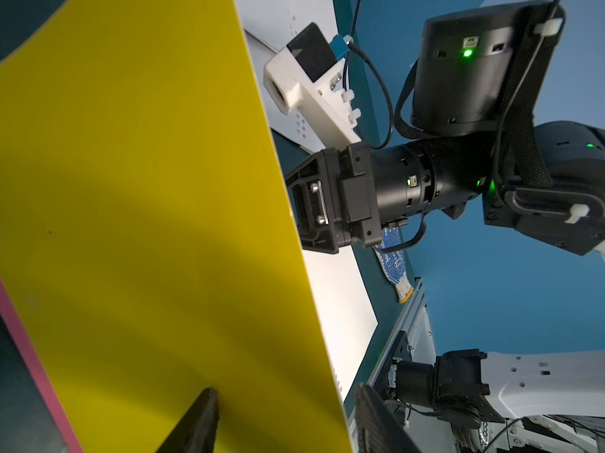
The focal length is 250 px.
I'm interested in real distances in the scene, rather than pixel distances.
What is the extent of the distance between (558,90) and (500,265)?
31.7cm

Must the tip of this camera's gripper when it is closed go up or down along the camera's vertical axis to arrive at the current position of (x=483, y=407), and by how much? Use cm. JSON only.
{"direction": "down", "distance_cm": 17.0}

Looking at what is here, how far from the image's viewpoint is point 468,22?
0.154 meters

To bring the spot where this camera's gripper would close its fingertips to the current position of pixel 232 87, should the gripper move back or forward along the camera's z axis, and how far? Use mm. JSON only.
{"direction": "back", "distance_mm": 34}

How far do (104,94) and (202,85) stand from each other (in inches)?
1.31

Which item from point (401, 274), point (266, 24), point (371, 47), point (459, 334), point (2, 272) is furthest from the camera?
point (459, 334)

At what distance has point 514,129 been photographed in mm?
167

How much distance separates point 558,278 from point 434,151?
55.8cm

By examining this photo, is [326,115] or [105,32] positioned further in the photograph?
[326,115]

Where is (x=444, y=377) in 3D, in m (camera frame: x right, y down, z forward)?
(0.209, 0.211, 0.379)

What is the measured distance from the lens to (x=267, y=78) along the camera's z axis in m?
0.185

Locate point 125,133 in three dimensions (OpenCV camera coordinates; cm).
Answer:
(-4.9, -2.4, 6.9)

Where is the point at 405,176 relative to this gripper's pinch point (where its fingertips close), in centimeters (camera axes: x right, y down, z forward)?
(7.9, -8.8, 9.5)

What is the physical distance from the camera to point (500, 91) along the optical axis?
163 mm

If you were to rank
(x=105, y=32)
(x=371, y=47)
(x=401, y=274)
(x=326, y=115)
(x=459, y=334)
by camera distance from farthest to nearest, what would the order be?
(x=459, y=334), (x=371, y=47), (x=401, y=274), (x=326, y=115), (x=105, y=32)

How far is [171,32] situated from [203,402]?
9.7 centimetres

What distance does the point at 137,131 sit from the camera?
0.222 feet

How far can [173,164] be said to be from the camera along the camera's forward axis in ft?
0.221

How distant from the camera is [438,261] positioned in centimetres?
62.5

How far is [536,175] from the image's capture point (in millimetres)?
169

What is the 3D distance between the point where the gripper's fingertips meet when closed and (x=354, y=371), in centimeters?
28.6

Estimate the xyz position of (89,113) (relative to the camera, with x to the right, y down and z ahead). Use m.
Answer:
(-0.063, -0.031, 0.073)

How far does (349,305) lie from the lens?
351 millimetres

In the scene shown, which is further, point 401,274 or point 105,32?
point 401,274

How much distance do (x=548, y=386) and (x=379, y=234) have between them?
324mm

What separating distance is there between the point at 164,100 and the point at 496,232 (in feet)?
2.183

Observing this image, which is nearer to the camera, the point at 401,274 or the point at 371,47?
the point at 401,274
